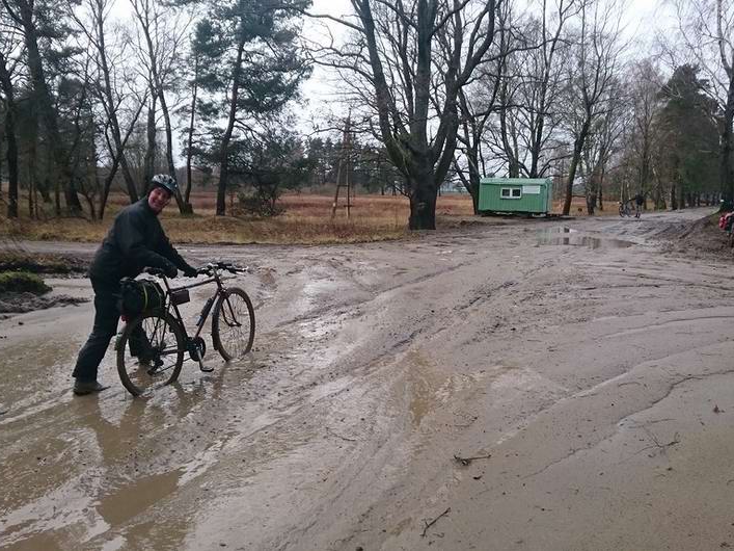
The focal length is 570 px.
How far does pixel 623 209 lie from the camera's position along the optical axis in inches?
1434

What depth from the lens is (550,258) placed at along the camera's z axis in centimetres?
1325

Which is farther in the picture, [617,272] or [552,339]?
[617,272]

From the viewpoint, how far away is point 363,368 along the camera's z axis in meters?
5.64

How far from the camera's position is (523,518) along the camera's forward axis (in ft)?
9.95

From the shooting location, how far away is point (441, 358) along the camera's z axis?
5873 mm

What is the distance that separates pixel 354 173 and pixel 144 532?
141 ft

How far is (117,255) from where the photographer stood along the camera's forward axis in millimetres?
4918

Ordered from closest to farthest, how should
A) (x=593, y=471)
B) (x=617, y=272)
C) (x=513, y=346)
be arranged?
(x=593, y=471) → (x=513, y=346) → (x=617, y=272)

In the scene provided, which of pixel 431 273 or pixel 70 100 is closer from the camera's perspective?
pixel 431 273

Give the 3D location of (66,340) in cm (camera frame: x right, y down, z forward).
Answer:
(-349, 75, 663)

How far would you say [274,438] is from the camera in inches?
163

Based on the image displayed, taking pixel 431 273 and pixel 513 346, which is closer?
pixel 513 346

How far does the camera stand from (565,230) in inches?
943

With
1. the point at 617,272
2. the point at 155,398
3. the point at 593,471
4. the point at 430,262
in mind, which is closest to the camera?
the point at 593,471

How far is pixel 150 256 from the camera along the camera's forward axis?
16.1ft

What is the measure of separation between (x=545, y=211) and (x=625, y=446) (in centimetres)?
3330

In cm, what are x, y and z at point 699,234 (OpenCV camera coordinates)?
(1047, -129, 1823)

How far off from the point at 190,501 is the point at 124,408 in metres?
1.71

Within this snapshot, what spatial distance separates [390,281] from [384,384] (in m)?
5.41

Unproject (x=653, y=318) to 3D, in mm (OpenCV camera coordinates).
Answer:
(3502, 527, 7061)

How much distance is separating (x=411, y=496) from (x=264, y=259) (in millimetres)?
11040

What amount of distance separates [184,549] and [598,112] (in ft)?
139
